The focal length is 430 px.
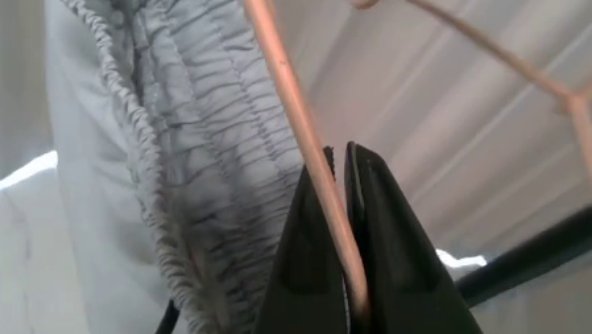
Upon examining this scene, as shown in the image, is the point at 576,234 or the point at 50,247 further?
the point at 50,247

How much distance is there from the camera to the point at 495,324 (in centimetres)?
125.6

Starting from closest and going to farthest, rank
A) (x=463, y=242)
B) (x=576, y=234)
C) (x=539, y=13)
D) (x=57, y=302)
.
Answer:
(x=576, y=234), (x=539, y=13), (x=57, y=302), (x=463, y=242)

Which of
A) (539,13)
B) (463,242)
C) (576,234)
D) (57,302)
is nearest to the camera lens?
(576,234)

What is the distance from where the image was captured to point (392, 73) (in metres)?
0.849

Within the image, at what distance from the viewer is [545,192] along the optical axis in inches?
41.93

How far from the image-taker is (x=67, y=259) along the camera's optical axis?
1007 millimetres

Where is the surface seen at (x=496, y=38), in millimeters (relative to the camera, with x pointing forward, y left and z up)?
(774, -367, 235)

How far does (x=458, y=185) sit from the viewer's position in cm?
107.2

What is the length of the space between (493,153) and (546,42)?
0.288 meters

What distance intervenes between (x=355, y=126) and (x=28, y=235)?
788mm

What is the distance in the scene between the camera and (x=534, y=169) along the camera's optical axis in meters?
1.010

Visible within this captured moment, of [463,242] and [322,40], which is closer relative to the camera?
[322,40]

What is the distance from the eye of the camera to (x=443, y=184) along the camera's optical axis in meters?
1.072

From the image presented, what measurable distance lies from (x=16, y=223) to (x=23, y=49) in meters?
0.402

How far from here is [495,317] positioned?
49.95 inches

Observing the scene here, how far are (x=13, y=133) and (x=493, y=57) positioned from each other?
1054mm

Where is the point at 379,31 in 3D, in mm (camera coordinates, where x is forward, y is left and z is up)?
(781, -152, 249)

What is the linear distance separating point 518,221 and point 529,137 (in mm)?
326

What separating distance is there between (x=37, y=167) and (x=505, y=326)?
135.1cm

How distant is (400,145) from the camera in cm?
100.3

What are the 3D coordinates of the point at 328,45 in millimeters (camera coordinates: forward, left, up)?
(811, -62, 230)

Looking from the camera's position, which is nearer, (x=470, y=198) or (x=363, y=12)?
(x=363, y=12)
